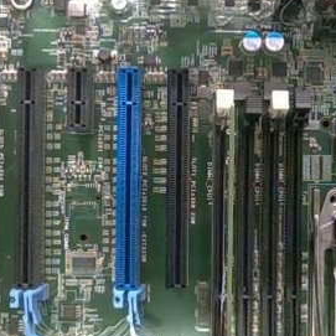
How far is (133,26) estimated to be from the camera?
21.2 cm

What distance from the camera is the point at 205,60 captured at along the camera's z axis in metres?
0.210

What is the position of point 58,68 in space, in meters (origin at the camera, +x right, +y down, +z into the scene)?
(-0.046, -0.042, 0.213)

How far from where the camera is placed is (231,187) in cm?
20.1

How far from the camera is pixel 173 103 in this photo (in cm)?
20.7

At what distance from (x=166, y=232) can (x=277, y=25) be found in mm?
101

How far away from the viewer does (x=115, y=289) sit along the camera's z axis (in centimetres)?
19.9

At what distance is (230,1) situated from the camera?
0.210 metres

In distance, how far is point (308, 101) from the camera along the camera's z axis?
18.8 centimetres

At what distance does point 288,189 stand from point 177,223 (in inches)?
1.93

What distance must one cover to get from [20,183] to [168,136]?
6.5 centimetres

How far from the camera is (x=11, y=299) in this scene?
197 millimetres

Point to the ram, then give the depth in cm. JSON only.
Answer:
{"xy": [232, 237], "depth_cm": 20.3}

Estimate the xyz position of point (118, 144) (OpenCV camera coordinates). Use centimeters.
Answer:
(-2.0, -1.0, 20.2)

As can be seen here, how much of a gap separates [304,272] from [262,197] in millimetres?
36
